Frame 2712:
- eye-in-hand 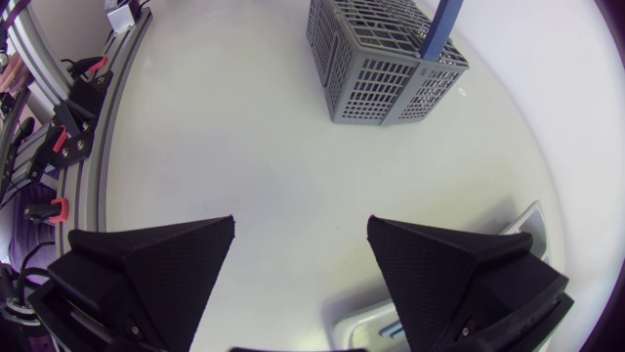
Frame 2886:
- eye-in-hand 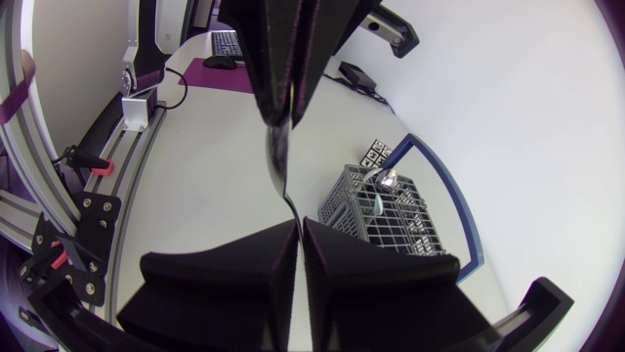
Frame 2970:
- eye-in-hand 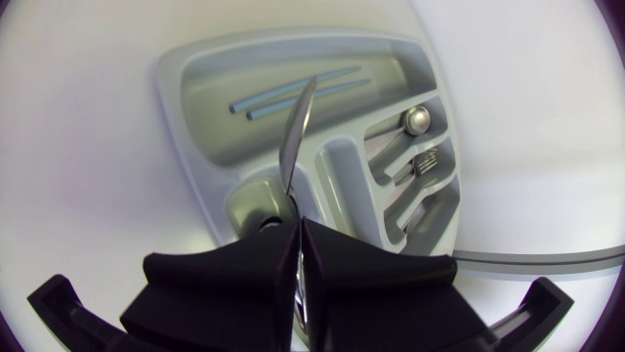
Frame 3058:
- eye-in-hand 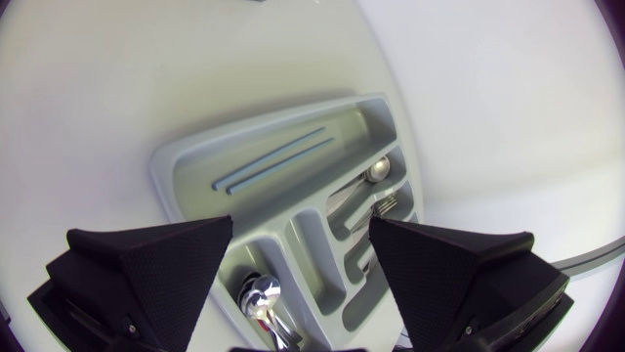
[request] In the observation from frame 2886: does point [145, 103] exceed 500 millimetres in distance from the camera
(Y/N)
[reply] N.
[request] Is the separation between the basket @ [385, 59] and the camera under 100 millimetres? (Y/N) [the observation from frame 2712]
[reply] N.
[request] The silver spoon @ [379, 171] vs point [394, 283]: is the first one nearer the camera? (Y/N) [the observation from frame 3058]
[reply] N.
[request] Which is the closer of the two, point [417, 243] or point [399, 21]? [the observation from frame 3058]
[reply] Point [417, 243].
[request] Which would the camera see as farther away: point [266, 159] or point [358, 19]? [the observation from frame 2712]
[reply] Point [266, 159].
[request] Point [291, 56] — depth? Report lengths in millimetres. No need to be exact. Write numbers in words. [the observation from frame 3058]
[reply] Two hundred ninety millimetres.
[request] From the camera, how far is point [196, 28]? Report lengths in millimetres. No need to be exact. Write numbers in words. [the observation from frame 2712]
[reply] Three hundred forty-six millimetres.
